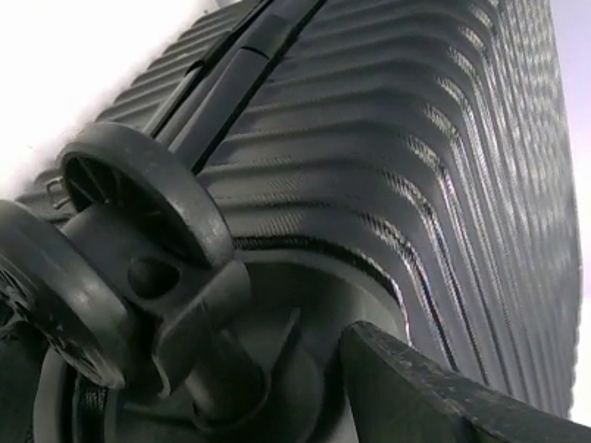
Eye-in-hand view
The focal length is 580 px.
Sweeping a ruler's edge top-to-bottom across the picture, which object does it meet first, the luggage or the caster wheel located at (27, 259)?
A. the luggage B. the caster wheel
A. the luggage
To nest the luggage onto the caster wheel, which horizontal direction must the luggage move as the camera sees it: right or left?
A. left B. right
A. left
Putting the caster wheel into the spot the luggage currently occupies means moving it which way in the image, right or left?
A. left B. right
B. right
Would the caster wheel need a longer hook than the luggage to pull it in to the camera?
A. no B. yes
A. no
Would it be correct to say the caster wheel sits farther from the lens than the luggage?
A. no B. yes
A. no
